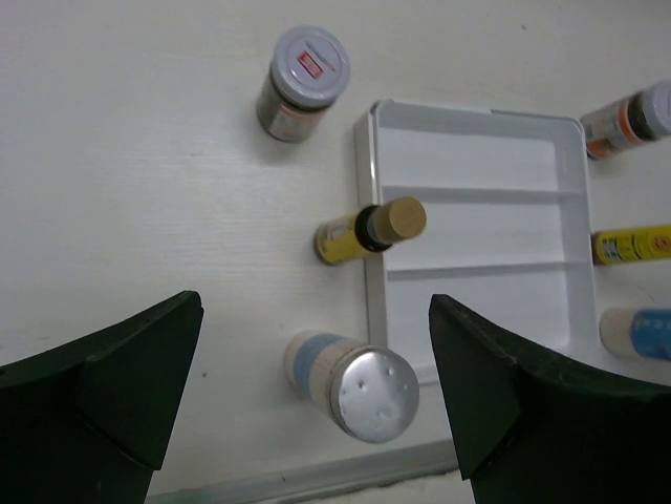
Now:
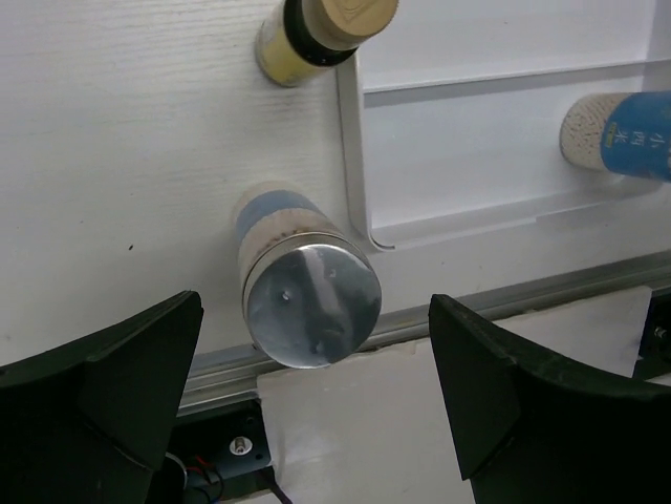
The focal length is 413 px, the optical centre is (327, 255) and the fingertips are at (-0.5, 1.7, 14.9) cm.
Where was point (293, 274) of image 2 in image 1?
[367, 370]
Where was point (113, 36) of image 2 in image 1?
[225, 228]
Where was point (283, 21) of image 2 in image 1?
[354, 224]
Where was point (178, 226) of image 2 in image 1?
[244, 360]
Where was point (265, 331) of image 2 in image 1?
[351, 406]
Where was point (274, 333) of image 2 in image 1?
[356, 407]
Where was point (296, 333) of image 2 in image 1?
[368, 411]
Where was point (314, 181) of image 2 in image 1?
[346, 331]
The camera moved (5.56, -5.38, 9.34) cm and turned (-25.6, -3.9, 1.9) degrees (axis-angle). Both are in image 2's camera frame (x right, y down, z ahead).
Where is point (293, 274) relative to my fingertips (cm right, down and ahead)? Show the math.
Same point in image 1: (367, 370)
Lens distortion: small
With the camera's turn undone = (367, 370) rotated by (25.6, 3.9, -1.9) degrees = (396, 180)
Shift in x = 396 - 293 = 103 px
Pixels from centre = 396 - 327 = 69 px
Depth = (focal length · move right - pixels from centre · move ahead) / shift = (413 · 5.56 - 69 · 9.34) / 103 = (2296.28 - 644.46) / 103 = 1651.82 / 103 = 16.0 cm
Right of the camera = (x - centre x) · depth / focal length = (293 - 327) · 16.0 / 413 = -1.3 cm
Down from the camera = (y - centre y) · depth / focal length = (274 - 255) · 16.0 / 413 = 0.7 cm
From the fingertips = (right, down, depth) - fingertips = (-1.3, 0.7, 16.0) - (-0.5, 1.7, 14.9) = (-0.8, -1.0, 1.1) cm
Between the fingers? maybe
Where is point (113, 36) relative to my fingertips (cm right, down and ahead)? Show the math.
Same point in image 1: (225, 228)
Lens distortion: small
With the camera's turn undone = (225, 228) rotated by (25.6, 3.9, -1.9) degrees = (238, 29)
Shift in x = 238 - 113 = 125 px
Pixels from centre = 238 - 327 = -89 px
Depth = (focal length · move right - pixels from centre · move ahead) / shift = (413 · 5.56 - (-89) · 9.34) / 125 = (2296.28 - (-831.26)) / 125 = 3127.54 / 125 = 25.0 cm
Right of the camera ≈ -13.1 cm
Down from the camera ≈ -13.5 cm
From the fingertips = (right, down, depth) - fingertips = (-13.1, -13.5, 25.0) - (-0.5, 1.7, 14.9) = (-12.6, -15.2, 10.1) cm
Between the fingers? no
